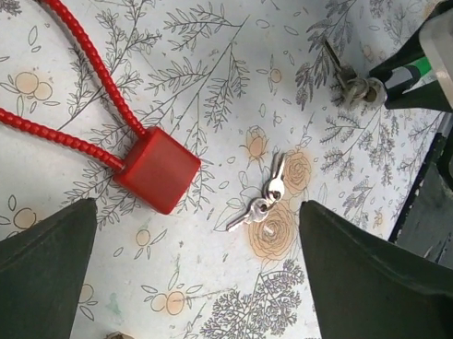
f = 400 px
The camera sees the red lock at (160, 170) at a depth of 0.193 m.
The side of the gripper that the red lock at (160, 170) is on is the left.
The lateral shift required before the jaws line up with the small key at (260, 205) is 0.037 m to the right.
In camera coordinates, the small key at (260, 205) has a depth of 0.244 m.
